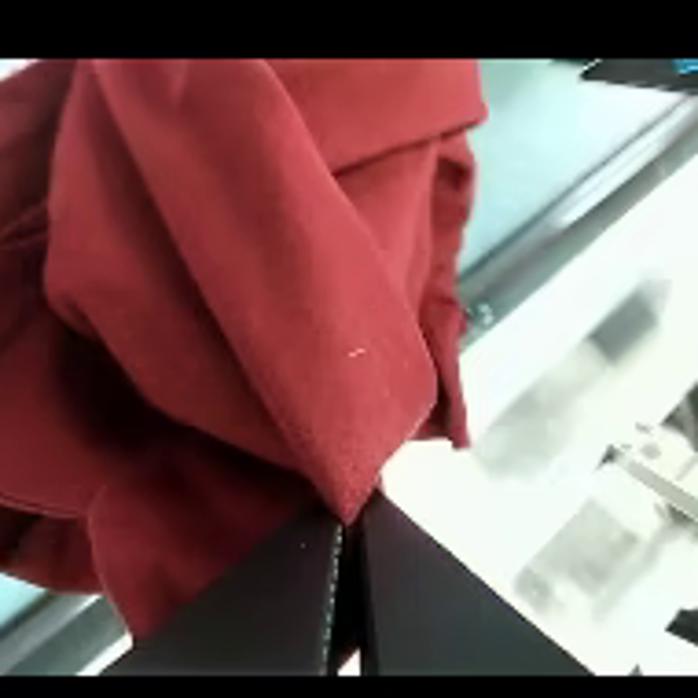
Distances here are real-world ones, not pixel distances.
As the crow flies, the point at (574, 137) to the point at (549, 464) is 7 in.
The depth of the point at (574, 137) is 19 in.
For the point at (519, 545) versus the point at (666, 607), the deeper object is the point at (666, 607).
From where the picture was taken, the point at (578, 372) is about 20 in away.
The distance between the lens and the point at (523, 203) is 18 in.
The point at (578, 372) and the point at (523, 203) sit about 4 in from each other.
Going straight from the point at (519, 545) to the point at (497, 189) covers 8 in.
